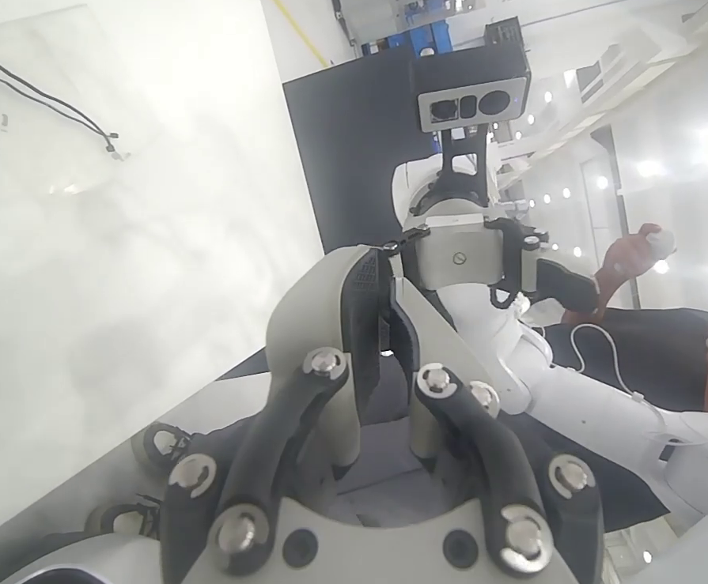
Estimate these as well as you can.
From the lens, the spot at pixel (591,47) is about 4.67 m away.
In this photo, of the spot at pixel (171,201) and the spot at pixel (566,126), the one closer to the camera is the spot at pixel (171,201).
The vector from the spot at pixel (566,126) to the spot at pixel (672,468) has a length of 6.61 m.
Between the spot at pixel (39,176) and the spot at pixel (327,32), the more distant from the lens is the spot at pixel (327,32).
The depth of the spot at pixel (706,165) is 3.87 m.
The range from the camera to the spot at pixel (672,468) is 0.42 m.
